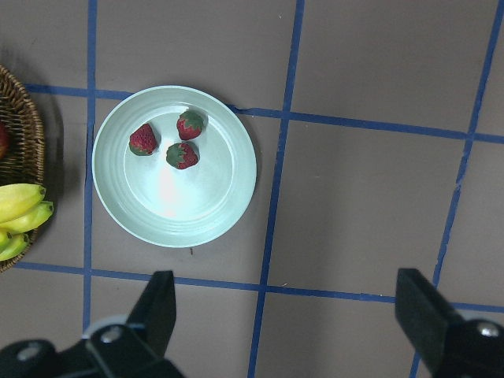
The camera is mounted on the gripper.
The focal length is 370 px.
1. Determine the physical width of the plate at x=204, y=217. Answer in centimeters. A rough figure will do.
Maybe 20 centimeters.
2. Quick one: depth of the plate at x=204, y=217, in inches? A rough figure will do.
Roughly 19 inches from the viewpoint.
